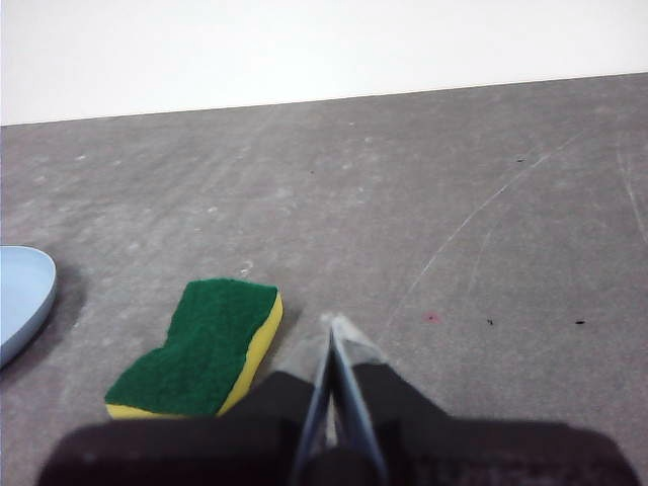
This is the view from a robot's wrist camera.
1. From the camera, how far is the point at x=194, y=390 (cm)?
approximately 23.9 cm
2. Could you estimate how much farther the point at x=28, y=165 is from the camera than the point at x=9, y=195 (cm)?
approximately 9.3 cm
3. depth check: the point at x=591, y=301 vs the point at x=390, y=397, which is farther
the point at x=591, y=301
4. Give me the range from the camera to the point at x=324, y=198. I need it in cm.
approximately 46.8 cm
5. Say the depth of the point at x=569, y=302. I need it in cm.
approximately 29.9 cm
